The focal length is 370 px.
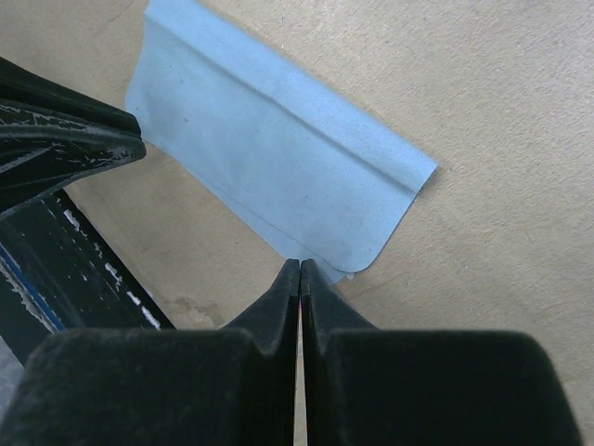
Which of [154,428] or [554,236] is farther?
[554,236]

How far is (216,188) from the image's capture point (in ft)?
0.55

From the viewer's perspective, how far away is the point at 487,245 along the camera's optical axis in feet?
0.44

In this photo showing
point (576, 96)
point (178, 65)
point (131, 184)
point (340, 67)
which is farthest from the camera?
point (131, 184)

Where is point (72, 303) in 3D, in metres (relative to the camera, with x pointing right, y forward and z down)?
(-0.136, 0.212, 0.044)

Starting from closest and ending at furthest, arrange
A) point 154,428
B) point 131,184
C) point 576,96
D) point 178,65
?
point 154,428
point 576,96
point 178,65
point 131,184

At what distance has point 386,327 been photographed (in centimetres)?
15.4

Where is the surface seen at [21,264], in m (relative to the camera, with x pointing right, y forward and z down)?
(-0.172, 0.220, 0.022)

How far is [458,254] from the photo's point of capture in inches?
5.43

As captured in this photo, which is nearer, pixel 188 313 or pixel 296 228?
pixel 296 228

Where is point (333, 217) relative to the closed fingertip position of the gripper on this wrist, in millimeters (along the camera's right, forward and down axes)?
(14, 1, -20)

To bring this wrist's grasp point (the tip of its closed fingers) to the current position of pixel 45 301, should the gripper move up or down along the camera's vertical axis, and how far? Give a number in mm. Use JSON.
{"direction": "down", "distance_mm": 29}

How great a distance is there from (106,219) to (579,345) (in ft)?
0.73

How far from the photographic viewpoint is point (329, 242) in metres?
0.15

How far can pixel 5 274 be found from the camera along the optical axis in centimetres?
22.1

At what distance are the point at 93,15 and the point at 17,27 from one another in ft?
0.17

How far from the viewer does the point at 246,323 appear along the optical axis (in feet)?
0.27

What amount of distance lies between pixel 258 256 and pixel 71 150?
0.08 meters

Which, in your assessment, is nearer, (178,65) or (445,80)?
(445,80)

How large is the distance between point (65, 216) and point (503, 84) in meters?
0.22

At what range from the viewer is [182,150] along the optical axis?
0.559 ft

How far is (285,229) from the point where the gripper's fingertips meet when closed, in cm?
1.9

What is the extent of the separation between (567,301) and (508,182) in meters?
0.05

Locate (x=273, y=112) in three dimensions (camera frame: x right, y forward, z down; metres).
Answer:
(-0.012, 0.150, -0.047)

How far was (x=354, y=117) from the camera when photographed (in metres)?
0.14

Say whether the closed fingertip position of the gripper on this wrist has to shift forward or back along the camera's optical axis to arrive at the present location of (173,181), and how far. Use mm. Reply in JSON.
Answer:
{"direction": "forward", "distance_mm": 27}

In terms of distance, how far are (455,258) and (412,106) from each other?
59mm
